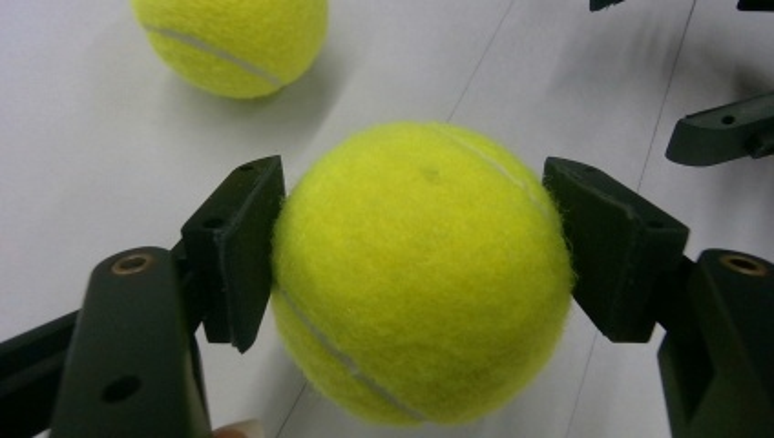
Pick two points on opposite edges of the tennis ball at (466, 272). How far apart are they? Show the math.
True span ≈ 6.8 cm
Opposite edges: (274, 272), (572, 272)
Span in the image = 572 - 274 = 298 px
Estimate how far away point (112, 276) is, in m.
0.07
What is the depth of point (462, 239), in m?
0.08
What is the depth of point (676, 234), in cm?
7.5
